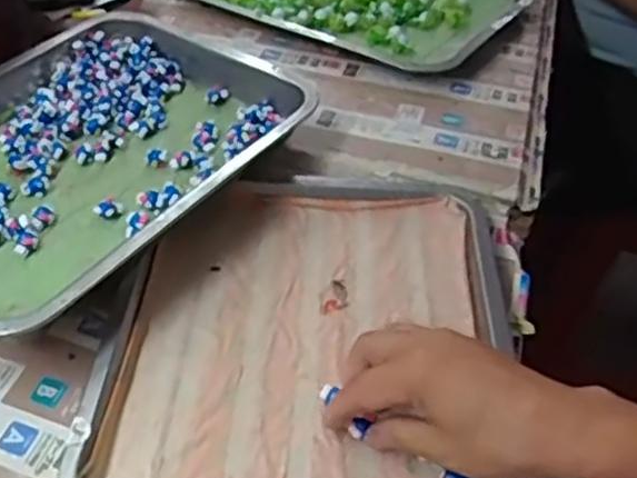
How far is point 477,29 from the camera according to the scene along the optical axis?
0.78 metres

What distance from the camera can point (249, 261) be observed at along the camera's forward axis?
58.4cm

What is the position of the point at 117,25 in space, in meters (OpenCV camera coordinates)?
(-0.189, -0.201, 0.700)

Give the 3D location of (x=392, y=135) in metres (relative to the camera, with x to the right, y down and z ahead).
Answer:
(0.062, -0.089, 0.668)

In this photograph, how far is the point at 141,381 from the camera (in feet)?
1.61

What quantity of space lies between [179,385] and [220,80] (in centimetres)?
30.7

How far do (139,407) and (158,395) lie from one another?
0.01 m

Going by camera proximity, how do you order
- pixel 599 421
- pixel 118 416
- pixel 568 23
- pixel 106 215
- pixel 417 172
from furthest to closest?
pixel 568 23, pixel 417 172, pixel 106 215, pixel 118 416, pixel 599 421

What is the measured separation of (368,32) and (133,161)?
288 millimetres

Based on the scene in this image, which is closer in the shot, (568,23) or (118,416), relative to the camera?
(118,416)

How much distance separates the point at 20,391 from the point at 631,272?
1.14 m

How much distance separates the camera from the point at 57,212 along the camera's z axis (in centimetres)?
57.3

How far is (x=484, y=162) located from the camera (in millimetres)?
644

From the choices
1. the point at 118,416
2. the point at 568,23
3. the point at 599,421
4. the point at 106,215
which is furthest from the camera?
the point at 568,23

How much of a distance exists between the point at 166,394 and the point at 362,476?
128 mm

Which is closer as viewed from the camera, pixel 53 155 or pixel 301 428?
pixel 301 428

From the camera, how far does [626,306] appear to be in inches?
55.98

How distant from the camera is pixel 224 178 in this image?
1.864 ft

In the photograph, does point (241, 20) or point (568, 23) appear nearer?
point (241, 20)

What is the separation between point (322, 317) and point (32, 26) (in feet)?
1.31

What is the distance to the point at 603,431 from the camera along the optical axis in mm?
395

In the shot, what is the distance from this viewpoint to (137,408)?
0.48 metres

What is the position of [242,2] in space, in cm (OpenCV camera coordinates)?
(-7.9, -24.7, 79.2)
